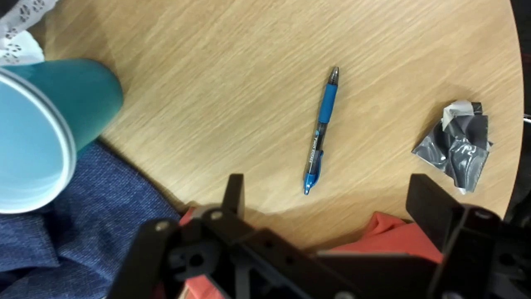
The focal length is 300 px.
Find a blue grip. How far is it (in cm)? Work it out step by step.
Position in the image: (327, 106)
Endpoints: (323, 122), (332, 85)
Size in pixels = sqrt((332 - 323)^2 + (122 - 85)^2) = 38 px
Physical size ≈ 3.6 cm
Distance = focal length * physical size / size in pixels = 300 * 3.6 / 38 = 28.4 cm
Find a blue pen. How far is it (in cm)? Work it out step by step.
Position in the image: (312, 173)
Endpoints: (307, 194), (336, 66)
Size in pixels = sqrt((336 - 307)^2 + (194 - 66)^2) = 131 px
Physical size ≈ 13.4 cm
Distance = focal length * physical size / size in pixels = 300 * 13.4 / 131 = 30.7 cm
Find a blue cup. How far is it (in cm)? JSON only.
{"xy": [61, 94], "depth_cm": 19.3}
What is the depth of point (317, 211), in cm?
35.5
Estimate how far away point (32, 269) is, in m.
0.352
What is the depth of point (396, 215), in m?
0.363
